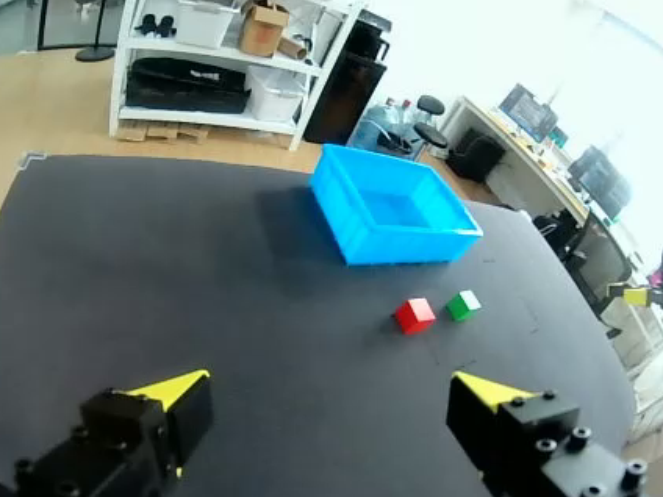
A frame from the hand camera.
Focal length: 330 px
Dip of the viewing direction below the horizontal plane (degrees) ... 40
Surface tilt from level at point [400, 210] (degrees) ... 1
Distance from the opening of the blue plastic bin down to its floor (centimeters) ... 6.7
